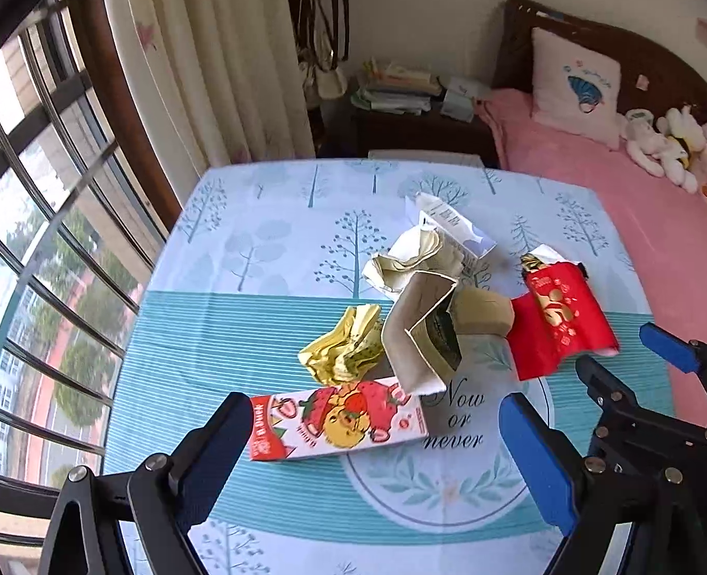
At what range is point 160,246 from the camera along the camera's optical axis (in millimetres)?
749

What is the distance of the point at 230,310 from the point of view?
32.0 centimetres

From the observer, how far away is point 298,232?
14.76 inches

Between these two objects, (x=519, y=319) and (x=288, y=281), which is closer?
(x=519, y=319)

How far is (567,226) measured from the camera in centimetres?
37.2

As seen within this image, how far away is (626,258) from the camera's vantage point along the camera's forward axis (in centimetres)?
34.0

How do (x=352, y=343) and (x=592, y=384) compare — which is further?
(x=352, y=343)

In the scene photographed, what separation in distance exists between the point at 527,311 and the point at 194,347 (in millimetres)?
346

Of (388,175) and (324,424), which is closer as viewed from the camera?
(324,424)

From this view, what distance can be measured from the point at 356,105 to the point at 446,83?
0.342 m

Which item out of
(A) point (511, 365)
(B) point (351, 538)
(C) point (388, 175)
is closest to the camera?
(B) point (351, 538)

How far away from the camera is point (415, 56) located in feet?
3.221

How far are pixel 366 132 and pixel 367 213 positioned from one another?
0.679m

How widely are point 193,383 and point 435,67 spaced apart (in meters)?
1.303

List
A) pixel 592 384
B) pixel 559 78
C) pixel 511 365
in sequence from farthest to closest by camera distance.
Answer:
1. pixel 559 78
2. pixel 511 365
3. pixel 592 384

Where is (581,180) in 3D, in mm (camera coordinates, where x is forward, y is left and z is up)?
(633, -579, 289)

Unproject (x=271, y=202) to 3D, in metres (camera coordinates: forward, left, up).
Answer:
(0.408, 0.111, 0.115)

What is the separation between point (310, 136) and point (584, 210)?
28.59 inches

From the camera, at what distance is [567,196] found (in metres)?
0.408

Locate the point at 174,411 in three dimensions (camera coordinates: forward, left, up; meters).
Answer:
(0.261, 0.178, -0.118)

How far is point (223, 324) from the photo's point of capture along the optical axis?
1.022 feet

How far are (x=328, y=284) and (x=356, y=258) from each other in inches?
1.72

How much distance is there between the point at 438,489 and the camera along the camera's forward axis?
8.53 inches
